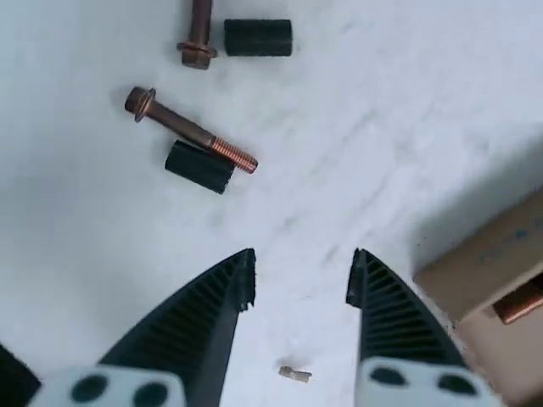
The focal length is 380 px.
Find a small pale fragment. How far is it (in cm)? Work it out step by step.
Position in the image: (294, 371)
Edge pixels: (278, 369), (310, 378)
Size in pixels = √((310 - 278)² + (378 - 369)²) = 33 px
True size ≈ 2.0 cm
Distance = focal length × true size / size in pixels = 380 × 2.0 / 33 = 23.0 cm
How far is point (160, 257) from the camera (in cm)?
22.1
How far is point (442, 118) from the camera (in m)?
0.21
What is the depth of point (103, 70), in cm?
20.4
